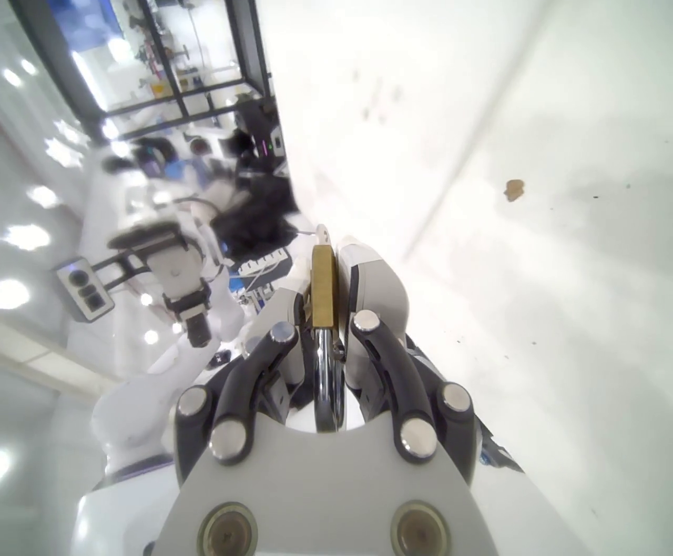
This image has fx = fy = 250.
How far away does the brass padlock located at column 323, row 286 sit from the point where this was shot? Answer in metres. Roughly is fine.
0.09 metres
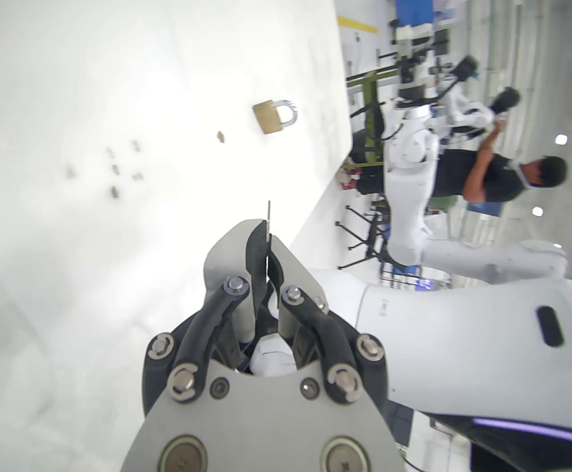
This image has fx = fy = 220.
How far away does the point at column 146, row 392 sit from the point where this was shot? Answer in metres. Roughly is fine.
0.06 metres
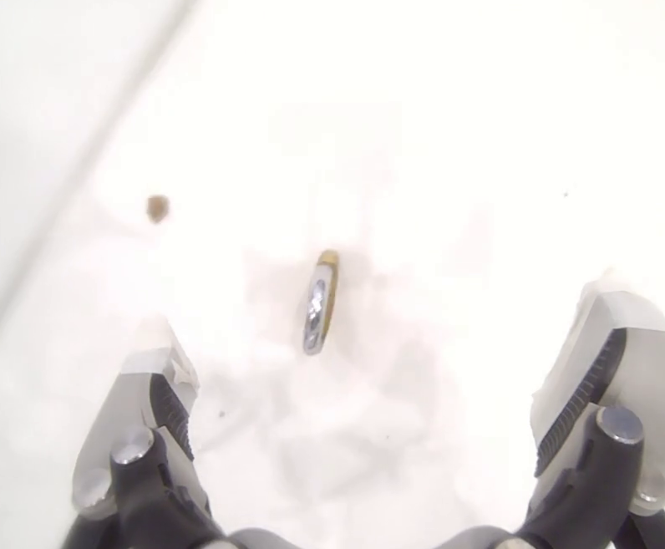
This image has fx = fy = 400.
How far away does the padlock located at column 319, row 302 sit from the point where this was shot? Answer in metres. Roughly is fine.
0.15 metres
